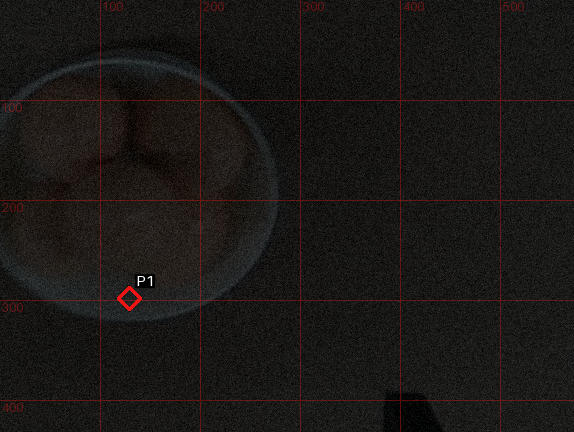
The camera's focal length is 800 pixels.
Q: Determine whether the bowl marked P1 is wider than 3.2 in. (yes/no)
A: yes
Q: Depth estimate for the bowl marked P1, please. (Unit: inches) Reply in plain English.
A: Roughly 13.6 in from the viewpoint.
